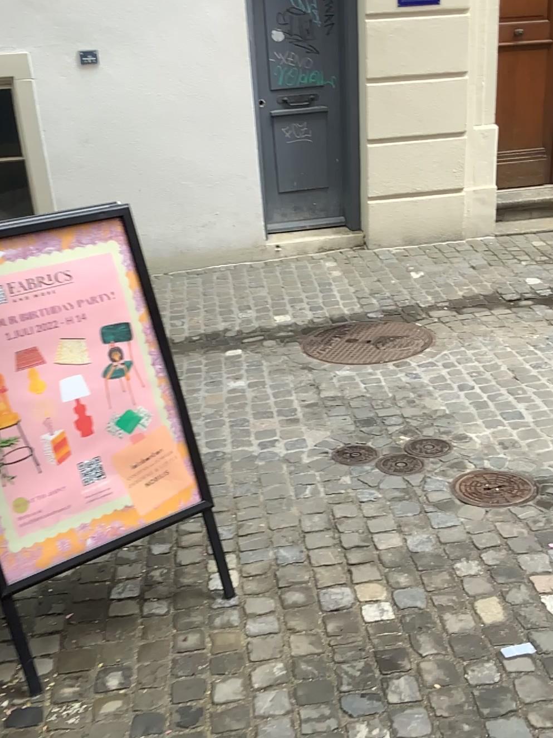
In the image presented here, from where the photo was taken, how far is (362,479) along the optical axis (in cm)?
320

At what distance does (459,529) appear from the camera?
111 inches

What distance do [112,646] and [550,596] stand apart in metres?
1.22

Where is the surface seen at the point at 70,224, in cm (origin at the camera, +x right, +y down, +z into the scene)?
(-54, -38, 237)

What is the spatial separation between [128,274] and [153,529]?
0.70 meters

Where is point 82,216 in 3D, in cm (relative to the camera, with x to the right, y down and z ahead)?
(-52, -41, 241)

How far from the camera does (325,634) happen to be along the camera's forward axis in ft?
7.82

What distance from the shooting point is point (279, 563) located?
274 cm

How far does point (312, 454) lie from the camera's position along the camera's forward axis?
3445mm

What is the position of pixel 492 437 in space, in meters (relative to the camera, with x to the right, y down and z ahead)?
(0.85, 0.27, 3.45)

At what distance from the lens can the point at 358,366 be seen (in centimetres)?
436

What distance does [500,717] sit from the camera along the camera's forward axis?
2023 mm

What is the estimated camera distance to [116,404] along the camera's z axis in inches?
95.4

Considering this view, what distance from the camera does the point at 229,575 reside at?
8.86 ft
